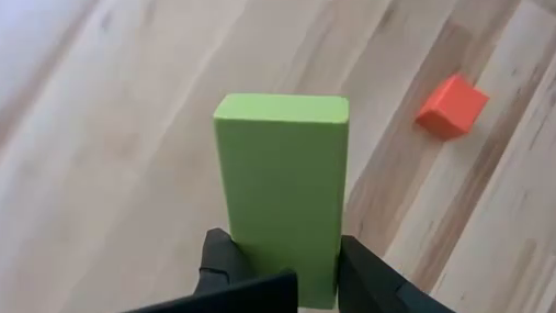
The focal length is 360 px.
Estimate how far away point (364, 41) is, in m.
0.26
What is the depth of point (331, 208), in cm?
8.4
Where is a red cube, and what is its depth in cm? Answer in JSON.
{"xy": [451, 105], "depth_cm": 23.1}
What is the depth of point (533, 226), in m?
0.26
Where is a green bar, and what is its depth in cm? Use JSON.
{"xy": [282, 190], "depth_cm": 8.2}
